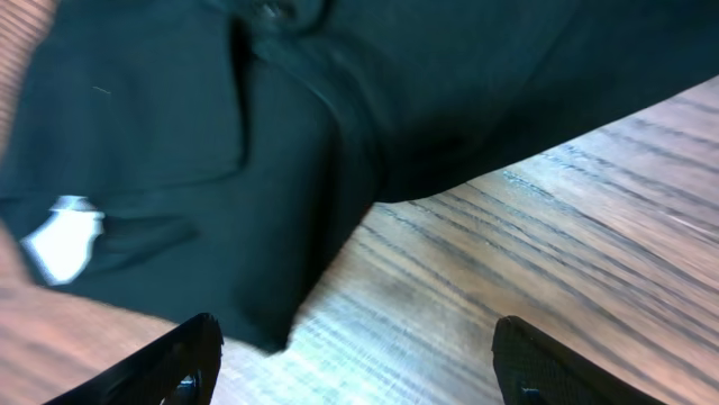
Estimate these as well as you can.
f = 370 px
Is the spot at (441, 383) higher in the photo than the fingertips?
no
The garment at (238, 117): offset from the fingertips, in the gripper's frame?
1.7 in to the left; 1.7 in up; 2.5 in forward
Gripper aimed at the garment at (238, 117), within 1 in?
no
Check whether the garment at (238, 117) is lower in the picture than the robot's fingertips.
no
